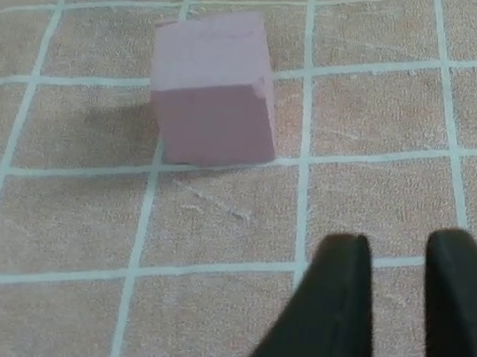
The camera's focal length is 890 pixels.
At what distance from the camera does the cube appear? Roughly 10 inches.
